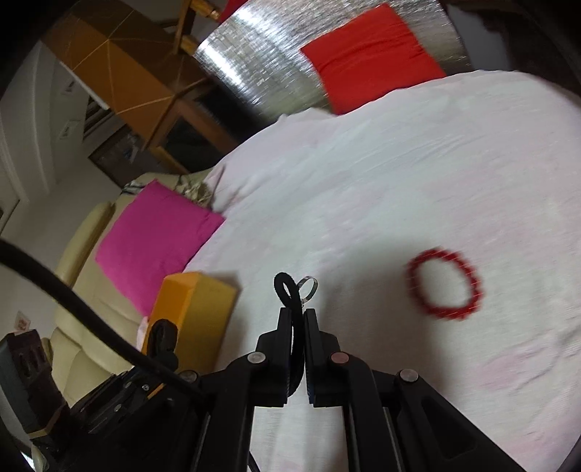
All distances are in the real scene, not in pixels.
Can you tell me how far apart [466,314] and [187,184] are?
0.957 m

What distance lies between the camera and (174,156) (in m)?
0.960

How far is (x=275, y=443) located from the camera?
14.8 centimetres

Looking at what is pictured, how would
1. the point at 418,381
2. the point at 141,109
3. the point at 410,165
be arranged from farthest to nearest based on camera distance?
the point at 141,109, the point at 410,165, the point at 418,381

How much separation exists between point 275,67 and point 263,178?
1.971ft

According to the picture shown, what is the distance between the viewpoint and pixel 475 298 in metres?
0.118

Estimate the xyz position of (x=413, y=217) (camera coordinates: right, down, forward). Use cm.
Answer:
(11.6, -3.7, 19.4)

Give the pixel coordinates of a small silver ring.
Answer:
(308, 287)

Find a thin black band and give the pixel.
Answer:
(290, 297)

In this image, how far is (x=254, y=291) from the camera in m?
0.297

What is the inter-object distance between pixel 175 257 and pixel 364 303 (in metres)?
0.533

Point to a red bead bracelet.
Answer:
(445,283)

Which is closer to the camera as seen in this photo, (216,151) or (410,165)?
(410,165)

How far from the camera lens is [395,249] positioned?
0.190m

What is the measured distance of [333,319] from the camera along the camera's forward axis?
19.3 centimetres

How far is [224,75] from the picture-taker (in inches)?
28.99

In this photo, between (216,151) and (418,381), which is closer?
(418,381)

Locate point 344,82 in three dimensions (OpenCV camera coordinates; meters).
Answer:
(0.160, -0.554, 0.544)

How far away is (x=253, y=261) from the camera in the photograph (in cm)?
34.3

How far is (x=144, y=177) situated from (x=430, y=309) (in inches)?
50.42
